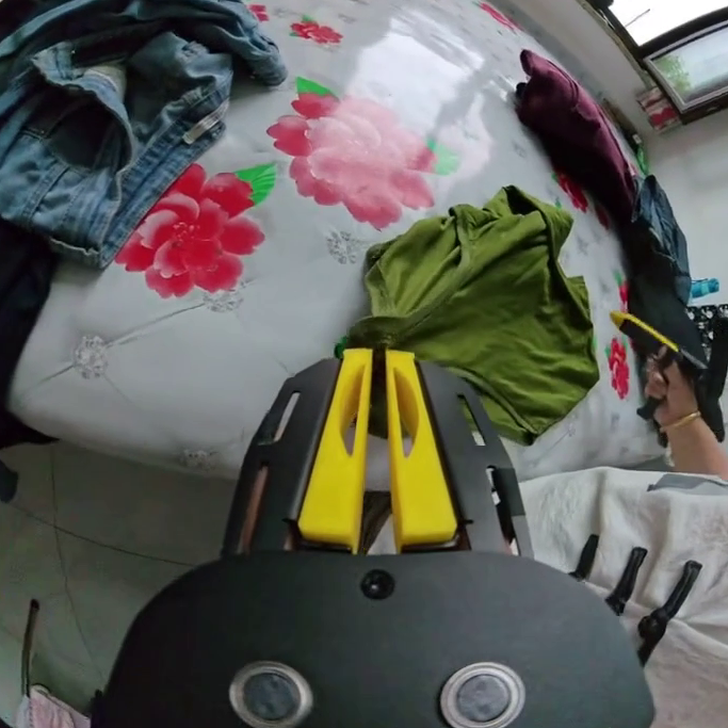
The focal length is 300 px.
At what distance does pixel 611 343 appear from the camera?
0.49 metres

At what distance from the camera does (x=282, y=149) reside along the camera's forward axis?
249 millimetres

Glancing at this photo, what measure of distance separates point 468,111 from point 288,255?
43.0 centimetres

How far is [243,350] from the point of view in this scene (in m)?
0.23

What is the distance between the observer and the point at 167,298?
205mm

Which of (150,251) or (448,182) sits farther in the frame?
(448,182)

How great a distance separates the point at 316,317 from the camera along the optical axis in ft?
0.82

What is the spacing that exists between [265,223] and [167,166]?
109 mm

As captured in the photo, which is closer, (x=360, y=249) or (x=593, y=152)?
(x=360, y=249)

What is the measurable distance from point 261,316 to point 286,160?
161 mm

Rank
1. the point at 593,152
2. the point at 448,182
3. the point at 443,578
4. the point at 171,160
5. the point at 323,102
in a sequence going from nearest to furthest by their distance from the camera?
the point at 443,578 → the point at 171,160 → the point at 323,102 → the point at 448,182 → the point at 593,152

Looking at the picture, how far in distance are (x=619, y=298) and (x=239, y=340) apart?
2.541 feet

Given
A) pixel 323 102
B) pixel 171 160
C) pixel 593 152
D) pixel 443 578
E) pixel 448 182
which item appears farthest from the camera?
pixel 593 152

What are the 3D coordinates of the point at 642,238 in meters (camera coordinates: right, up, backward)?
(0.712, 0.320, -0.521)

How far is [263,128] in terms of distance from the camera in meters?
0.24

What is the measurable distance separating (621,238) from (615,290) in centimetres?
23.3

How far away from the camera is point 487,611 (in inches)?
1.63

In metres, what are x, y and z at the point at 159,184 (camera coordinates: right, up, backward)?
(-0.180, 0.151, -0.198)

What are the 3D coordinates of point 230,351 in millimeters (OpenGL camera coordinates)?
(-104, 9, -222)

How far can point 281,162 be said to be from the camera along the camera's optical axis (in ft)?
0.81

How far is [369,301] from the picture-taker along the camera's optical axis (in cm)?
27.2

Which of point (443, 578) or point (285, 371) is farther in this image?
point (285, 371)

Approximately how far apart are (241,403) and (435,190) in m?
0.31
